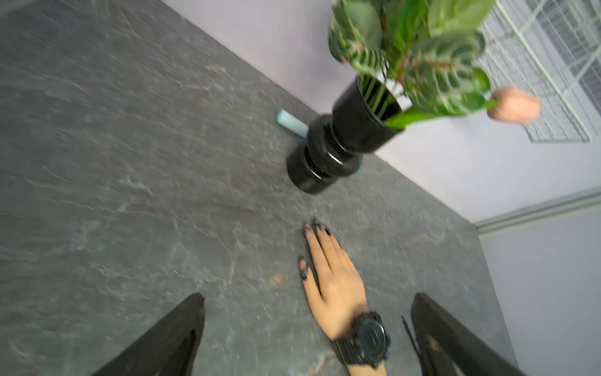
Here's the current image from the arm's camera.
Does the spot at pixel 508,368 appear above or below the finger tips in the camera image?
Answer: below
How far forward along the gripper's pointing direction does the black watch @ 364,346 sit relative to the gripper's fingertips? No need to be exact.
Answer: roughly 8 cm
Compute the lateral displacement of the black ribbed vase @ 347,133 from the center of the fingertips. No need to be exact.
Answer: 6 cm right
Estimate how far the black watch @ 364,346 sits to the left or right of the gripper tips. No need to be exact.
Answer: 7 cm right
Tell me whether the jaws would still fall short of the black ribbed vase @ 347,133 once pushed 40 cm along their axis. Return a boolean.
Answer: false
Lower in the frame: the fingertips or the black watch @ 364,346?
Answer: the black watch @ 364,346
